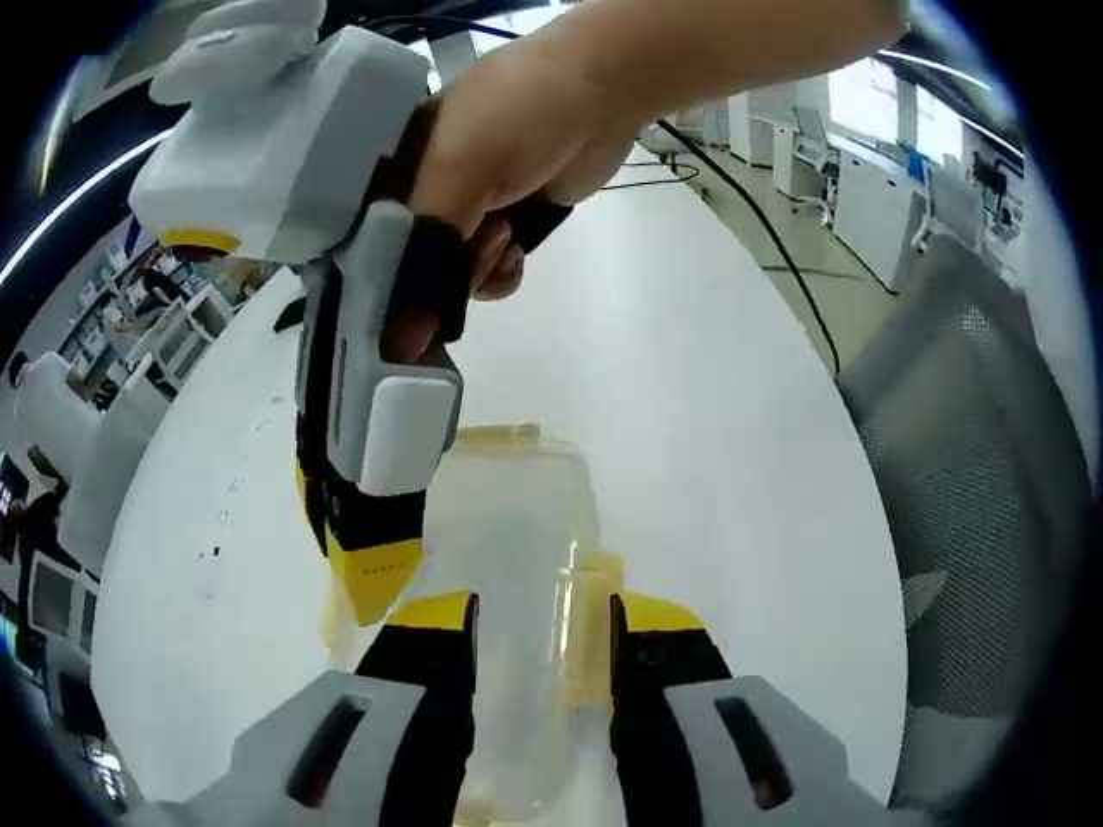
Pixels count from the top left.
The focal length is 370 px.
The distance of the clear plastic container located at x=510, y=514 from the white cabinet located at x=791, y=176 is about 3.857 meters.
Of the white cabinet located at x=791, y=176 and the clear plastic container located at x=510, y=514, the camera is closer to the clear plastic container.
